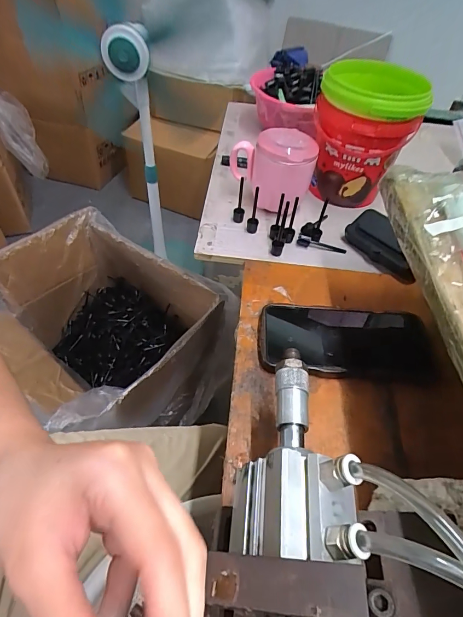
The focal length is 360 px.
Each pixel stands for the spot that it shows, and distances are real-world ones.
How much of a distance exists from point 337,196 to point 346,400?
0.306 meters

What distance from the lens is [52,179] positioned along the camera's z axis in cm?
176.7

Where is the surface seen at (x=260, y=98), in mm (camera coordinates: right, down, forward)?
(48, -347, 597)

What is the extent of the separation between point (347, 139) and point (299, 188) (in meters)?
0.080

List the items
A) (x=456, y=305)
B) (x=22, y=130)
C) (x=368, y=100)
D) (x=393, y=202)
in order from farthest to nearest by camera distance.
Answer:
1. (x=22, y=130)
2. (x=368, y=100)
3. (x=393, y=202)
4. (x=456, y=305)

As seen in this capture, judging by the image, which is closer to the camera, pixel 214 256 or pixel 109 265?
pixel 214 256

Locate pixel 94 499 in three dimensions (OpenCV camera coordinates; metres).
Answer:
(-0.054, 0.076, 0.143)

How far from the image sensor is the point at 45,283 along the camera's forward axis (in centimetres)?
90.3

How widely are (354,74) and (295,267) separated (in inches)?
10.78

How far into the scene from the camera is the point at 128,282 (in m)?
1.043

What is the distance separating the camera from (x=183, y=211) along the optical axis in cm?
168.5

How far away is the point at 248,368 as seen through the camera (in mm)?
341

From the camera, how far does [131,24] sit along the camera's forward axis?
2.475 ft

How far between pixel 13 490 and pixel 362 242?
423mm

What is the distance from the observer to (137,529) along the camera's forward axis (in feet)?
0.443

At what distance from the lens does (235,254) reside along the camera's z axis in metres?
0.445

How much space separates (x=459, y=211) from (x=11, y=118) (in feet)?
5.243

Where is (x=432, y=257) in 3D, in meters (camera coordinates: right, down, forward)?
(0.135, -0.034, 0.244)

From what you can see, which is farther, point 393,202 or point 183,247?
point 183,247

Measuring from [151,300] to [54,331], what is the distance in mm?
299

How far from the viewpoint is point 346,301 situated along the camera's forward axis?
0.403m

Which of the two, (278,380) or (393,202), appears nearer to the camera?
(278,380)

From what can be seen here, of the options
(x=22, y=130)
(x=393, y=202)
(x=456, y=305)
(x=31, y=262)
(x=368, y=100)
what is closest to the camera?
(x=456, y=305)
